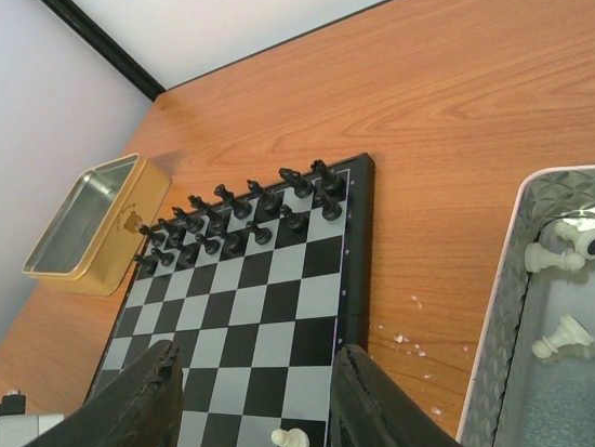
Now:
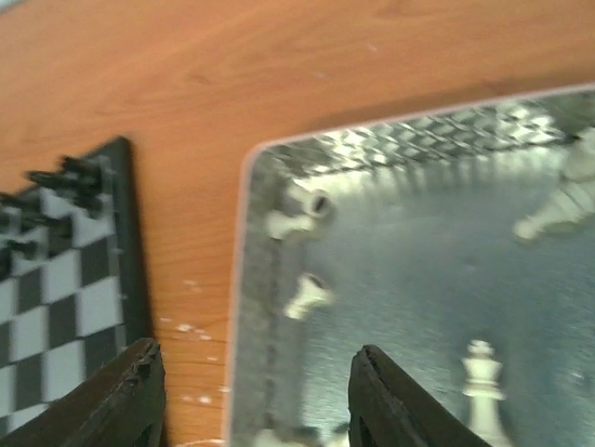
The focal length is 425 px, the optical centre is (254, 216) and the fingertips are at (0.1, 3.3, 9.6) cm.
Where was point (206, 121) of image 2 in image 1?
[458, 152]
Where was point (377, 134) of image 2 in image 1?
out of view
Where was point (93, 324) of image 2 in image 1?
[312, 311]
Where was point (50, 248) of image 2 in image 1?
[277, 239]
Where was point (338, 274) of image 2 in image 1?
out of view
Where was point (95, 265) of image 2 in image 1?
[323, 260]
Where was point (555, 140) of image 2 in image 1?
out of view
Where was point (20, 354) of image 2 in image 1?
[237, 320]
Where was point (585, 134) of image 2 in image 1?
out of view
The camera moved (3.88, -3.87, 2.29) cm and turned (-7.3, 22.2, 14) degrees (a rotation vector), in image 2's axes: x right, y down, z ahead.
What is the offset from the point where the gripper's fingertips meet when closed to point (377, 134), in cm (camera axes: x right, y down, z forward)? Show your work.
In image 1: out of view, so can't triangulate
Depth by eye ≈ 20.0 cm
Right of the camera = (x − centre x) × depth / focal length = (377 − 254) × 20.0 / 425 = 5.8 cm
Down from the camera = (y − centre y) × depth / focal length = (134 − 216) × 20.0 / 425 = -3.9 cm
Offset = (right, down, depth) − fingertips = (5.8, -3.9, 20.0) − (0.1, 3.3, 9.6) = (5.7, -7.2, 10.4) cm
Would the fingertips close on that exact spot? no
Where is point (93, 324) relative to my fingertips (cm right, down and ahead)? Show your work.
In image 1: (312, 311)
Lens distortion: small
With the camera's turn undone = (312, 311) rotated by (7.3, -22.2, -14) degrees = (162, 260)
Parallax in x = 162 − 93 = 69 px
Pixels from centre = 162 − 254 = -92 px
Depth = (focal length × move right − pixels from centre × move ahead) / parallax = (425 × 3.88 − (-92) × 2.29) / 69 = (1649 − (-210.68)) / 69 = 1859.68 / 69 = 27.0 cm
Right of the camera = (x − centre x) × depth / focal length = (93 − 254) × 27.0 / 425 = -10.2 cm
Down from the camera = (y − centre y) × depth / focal length = (324 − 216) × 27.0 / 425 = 6.9 cm
Offset = (right, down, depth) − fingertips = (-10.2, 6.9, 27.0) − (0.1, 3.3, 9.6) = (-10.3, 3.6, 17.4) cm
Would the fingertips close on that exact spot? no
